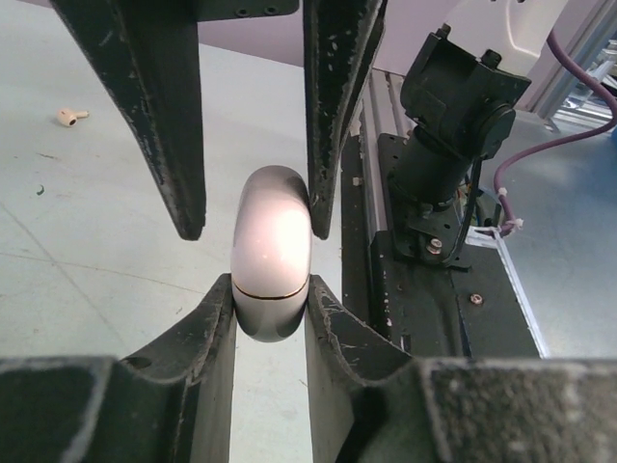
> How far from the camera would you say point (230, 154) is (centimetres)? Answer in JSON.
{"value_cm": 41.5}
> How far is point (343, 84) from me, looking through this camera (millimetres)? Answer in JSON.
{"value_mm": 101}
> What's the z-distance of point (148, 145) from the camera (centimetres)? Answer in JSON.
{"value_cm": 11.1}
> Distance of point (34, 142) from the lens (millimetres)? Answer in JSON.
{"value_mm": 357}
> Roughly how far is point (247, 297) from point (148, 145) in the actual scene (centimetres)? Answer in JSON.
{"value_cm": 5.0}
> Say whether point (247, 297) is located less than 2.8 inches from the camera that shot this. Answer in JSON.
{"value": false}
